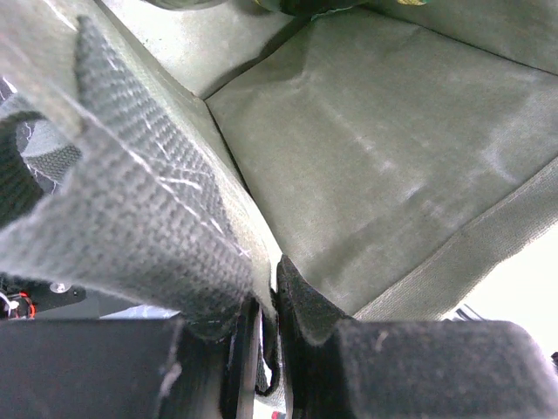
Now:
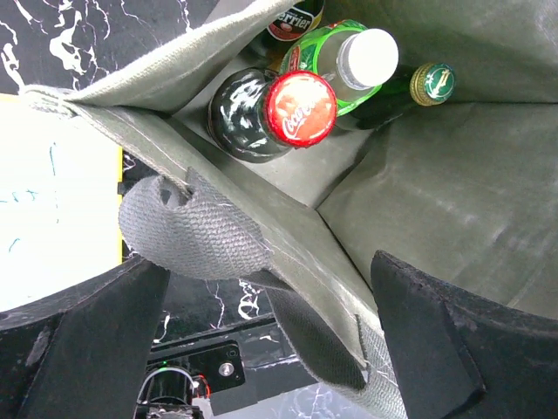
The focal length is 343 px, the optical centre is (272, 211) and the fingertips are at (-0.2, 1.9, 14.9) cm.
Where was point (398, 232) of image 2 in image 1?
[305, 161]
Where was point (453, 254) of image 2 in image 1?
[362, 202]
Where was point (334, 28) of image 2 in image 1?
out of view
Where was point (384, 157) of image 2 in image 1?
[303, 60]
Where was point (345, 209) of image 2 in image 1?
[244, 114]
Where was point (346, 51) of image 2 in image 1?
out of view
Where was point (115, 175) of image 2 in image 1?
out of view
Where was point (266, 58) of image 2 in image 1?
out of view
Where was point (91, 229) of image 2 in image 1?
out of view
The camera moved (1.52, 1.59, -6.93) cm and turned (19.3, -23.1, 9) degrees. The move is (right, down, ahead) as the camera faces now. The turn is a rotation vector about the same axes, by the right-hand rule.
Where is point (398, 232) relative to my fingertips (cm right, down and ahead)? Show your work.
Match in image 1: (305, 161)
Lens distortion: small
Corrected for the turn = (305, 161) rotated by (-19.3, 23.1, -9) degrees = (460, 263)
Disparity in x = 460 − 398 = 62 px
Pixels from centre = 460 − 272 = 188 px
Depth = (focal length × move right − pixels from centre × move ahead) ÷ disparity = (343 × 1.52 − 188 × (-6.93)) ÷ 62 = (521.36 − (-1302.84)) ÷ 62 = 1824.2 ÷ 62 = 29.4 cm
Right of the camera = (x − centre x) × depth ÷ focal length = (398 − 272) × 29.4 ÷ 343 = 10.8 cm
Down from the camera = (y − centre y) × depth ÷ focal length = (232 − 211) × 29.4 ÷ 343 = 1.8 cm
Offset = (right, down, depth) − fingertips = (10.8, 1.8, 29.4) − (-0.2, 1.9, 14.9) = (11.0, -0.1, 14.5) cm
Would closing now pinch that exact spot? no
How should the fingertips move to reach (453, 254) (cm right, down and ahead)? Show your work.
Match in image 1: (362, 202)
Lens distortion: small
Corrected for the turn = (362, 202) rotated by (-19.3, 23.1, -9) degrees = (555, 303)
Disparity in x = 555 − 453 = 102 px
Pixels from centre = 555 − 272 = 283 px
Depth = (focal length × move right − pixels from centre × move ahead) ÷ disparity = (343 × 1.52 − 283 × (-6.93)) ÷ 102 = (521.36 − (-1961.19)) ÷ 102 = 2482.55 ÷ 102 = 24.3 cm
Right of the camera ≈ 13.0 cm
Down from the camera ≈ 3.0 cm
Offset = (right, down, depth) − fingertips = (13.0, 3.0, 24.3) − (-0.2, 1.9, 14.9) = (13.2, 1.1, 9.4) cm
Would closing now pinch that exact spot? no
